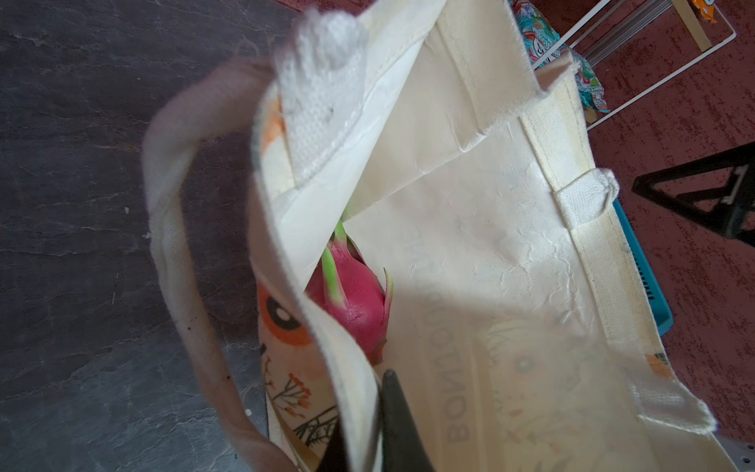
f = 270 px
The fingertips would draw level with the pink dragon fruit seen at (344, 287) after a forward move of 12.6 centimeters.
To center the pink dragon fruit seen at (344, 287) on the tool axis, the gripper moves 2.4 centimeters to the left and 5.5 centimeters down.
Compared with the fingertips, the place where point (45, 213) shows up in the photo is higher.
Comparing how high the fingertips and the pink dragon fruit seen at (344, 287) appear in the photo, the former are lower.
